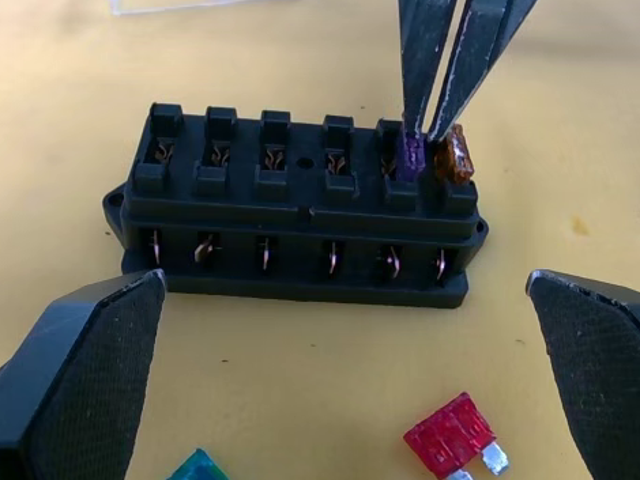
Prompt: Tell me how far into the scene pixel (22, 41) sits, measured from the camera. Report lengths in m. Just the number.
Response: 0.225

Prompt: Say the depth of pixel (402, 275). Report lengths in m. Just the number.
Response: 0.151

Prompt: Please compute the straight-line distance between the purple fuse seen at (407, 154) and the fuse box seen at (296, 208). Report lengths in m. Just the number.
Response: 0.031

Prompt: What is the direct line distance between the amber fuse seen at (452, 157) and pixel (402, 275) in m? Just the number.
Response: 0.035

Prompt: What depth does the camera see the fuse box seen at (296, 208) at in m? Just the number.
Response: 0.140

